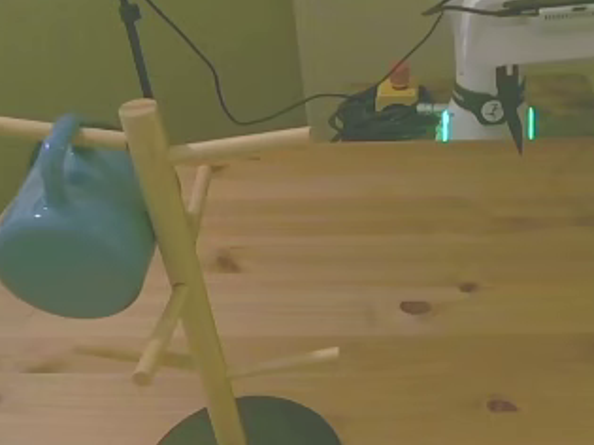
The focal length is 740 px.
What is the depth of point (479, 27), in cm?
70.1
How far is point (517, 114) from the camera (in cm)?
75.1
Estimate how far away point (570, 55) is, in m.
0.72
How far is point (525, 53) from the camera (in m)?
0.71
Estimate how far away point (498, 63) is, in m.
0.72
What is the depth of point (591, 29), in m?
0.70
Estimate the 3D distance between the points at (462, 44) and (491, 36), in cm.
2.8
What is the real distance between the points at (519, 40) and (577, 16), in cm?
5.8
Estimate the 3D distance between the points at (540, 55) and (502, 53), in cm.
3.7
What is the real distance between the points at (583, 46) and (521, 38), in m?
0.06
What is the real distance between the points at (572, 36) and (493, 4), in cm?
8.5
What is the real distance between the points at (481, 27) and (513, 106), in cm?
9.1
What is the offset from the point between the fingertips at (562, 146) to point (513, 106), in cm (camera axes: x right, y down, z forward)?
-5.7, -3.8, -3.1
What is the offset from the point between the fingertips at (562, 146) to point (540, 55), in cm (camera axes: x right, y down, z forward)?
-3.7, -8.3, -6.3
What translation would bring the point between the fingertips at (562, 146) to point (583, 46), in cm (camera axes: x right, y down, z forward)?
0.3, -9.1, -6.7
